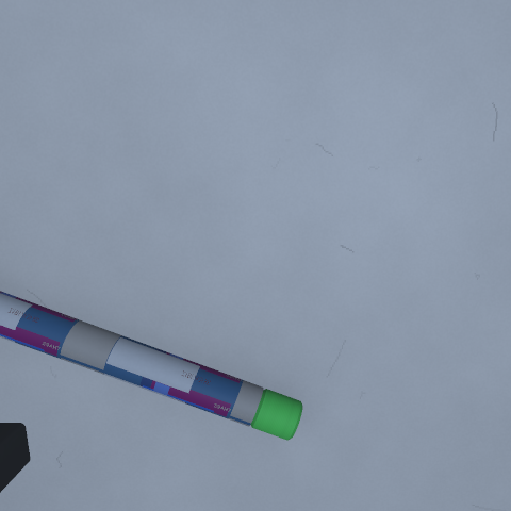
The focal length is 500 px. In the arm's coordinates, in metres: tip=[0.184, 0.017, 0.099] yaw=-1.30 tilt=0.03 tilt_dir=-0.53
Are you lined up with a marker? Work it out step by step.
Marker: at (136, 363)
Spot straight below the gripper: (288, 312)
Offset right in the image ≈ -0.047 m
Offset up in the image ≈ -0.012 m
Image right, in the arm's axes = (cos(yaw), sin(yaw)) = (cos(-1.30), sin(-1.30)) = (0.267, -0.964)
Image up, in the arm's axes = (-sin(yaw), cos(yaw)) = (0.964, 0.267)
Move = offset right · image right + offset up · image up = -0.047 · (0.267, -0.964) + (-0.012) · (0.964, 0.267) = (-0.024, 0.042) m
New position = tip + move = (0.184, 0.017) + (-0.024, 0.042) = (0.160, 0.059) m
Length of the move = √((-0.024)² + 0.042²) = 0.048 m
Lined up (within 0.02 m)? 0.048 ≥ 0.02, so no
